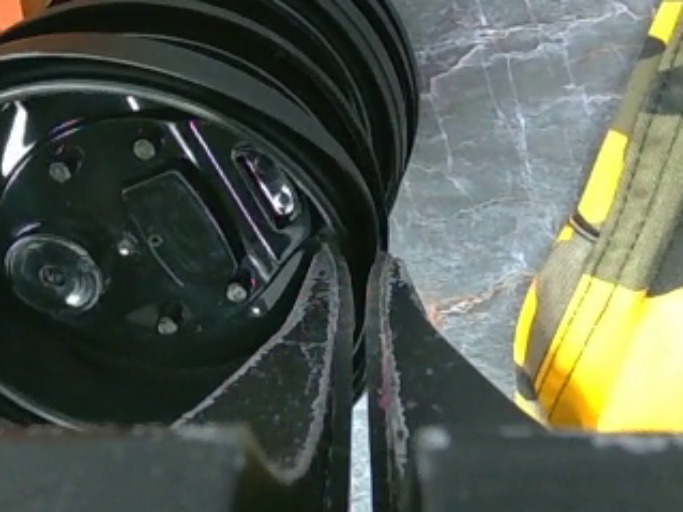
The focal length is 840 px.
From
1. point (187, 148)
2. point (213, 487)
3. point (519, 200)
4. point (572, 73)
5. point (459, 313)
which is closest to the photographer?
point (213, 487)

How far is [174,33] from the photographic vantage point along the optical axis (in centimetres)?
14.2

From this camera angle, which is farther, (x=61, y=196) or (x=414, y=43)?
(x=414, y=43)

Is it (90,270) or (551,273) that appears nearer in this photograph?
(90,270)

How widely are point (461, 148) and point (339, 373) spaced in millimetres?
144

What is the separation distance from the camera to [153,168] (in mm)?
151

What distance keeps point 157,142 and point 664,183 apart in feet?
0.423

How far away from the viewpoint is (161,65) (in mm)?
129

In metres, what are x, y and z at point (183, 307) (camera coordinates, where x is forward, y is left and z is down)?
(0.166, 0.031, 0.010)

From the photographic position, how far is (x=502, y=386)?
0.856ft

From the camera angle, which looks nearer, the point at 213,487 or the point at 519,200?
the point at 213,487

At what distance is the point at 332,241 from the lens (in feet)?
0.474

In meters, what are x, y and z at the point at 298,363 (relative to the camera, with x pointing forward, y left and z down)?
(0.097, 0.005, 0.012)

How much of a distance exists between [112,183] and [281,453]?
94 mm

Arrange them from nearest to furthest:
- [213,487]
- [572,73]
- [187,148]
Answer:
[213,487]
[187,148]
[572,73]

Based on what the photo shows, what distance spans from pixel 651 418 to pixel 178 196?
14.9 centimetres

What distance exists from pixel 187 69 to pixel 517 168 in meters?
0.121

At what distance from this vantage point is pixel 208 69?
132mm

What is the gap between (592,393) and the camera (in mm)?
235

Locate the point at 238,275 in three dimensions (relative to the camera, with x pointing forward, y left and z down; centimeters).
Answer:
(16.1, 1.9, 0.3)

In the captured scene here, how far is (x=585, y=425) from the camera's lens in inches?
9.39

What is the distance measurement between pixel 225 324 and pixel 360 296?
37 mm

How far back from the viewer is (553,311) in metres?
0.237
